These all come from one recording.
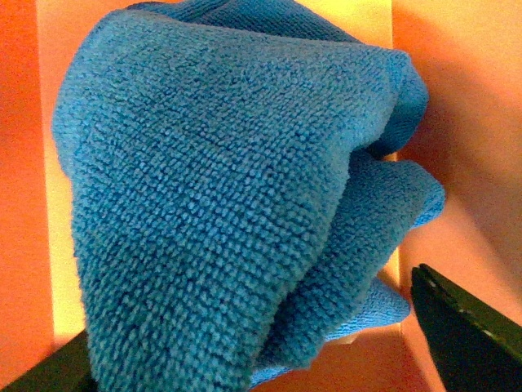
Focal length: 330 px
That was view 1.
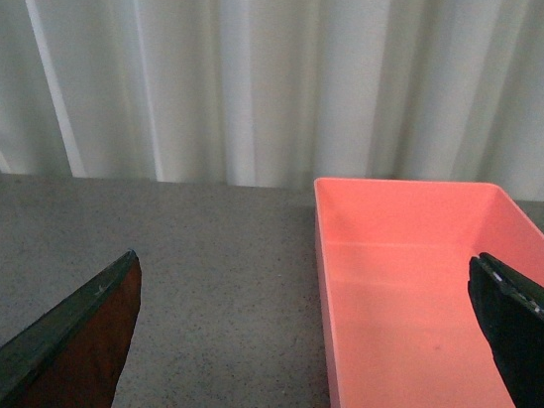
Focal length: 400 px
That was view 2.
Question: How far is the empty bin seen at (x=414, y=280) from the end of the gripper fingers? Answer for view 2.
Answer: about 44.5 centimetres

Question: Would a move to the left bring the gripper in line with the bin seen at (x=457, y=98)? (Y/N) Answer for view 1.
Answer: N

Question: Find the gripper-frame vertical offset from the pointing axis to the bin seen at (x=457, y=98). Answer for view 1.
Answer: 3.9 centimetres up

